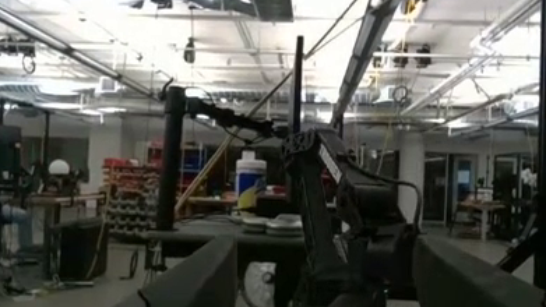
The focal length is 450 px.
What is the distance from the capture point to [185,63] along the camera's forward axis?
186.71 inches

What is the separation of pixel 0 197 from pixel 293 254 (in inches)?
128.65

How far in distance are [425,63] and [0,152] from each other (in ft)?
12.700

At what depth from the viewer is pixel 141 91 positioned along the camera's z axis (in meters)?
4.785

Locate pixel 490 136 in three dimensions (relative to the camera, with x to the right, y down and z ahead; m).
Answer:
(2.247, -0.179, 4.592)

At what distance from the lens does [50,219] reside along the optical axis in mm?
3686

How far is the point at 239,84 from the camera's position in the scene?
4.939 metres

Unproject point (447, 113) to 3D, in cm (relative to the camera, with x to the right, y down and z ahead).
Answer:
(179.2, -40.6, 460.0)

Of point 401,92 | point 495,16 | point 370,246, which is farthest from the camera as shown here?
point 401,92

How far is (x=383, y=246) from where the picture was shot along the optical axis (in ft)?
1.825

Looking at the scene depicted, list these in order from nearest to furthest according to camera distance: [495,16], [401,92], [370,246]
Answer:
[370,246] < [495,16] < [401,92]

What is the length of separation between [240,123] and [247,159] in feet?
0.872

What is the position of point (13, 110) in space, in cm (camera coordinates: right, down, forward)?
(-268.5, -43.7, 475.6)

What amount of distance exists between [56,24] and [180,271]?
15.977ft

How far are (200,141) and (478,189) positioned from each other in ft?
9.299

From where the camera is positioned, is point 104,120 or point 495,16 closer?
point 495,16

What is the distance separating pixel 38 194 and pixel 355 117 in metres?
2.986

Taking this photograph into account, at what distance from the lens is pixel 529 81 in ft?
14.622

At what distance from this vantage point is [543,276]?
67.7 cm

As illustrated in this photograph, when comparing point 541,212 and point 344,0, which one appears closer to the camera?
point 541,212

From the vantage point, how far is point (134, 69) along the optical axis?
15.716 ft

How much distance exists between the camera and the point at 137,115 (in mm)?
4835
